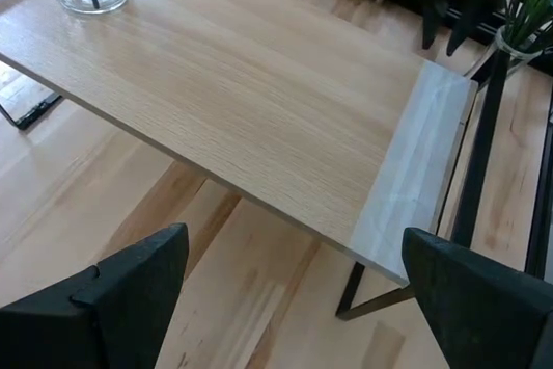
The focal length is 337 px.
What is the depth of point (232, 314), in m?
0.31
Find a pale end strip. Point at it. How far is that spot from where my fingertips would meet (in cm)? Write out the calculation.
Where the fingertips would meet: at (301, 243), depth ≈ 11.0 cm
Pale end strip: at (413, 172), depth ≈ 23.4 cm
Forward = object depth - fingertip depth = 23.4 - 11.0 = 12.4 cm
Right of the fingertips ≈ 9.0 cm
Down from the fingertips ≈ -2.7 cm
Distance = sqrt(forward^2 + right^2 + down^2) = sqrt(12.4^2 + 9.0^2 + (-2.7)^2) = 15.6 cm
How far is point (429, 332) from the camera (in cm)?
32.6
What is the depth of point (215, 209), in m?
0.35
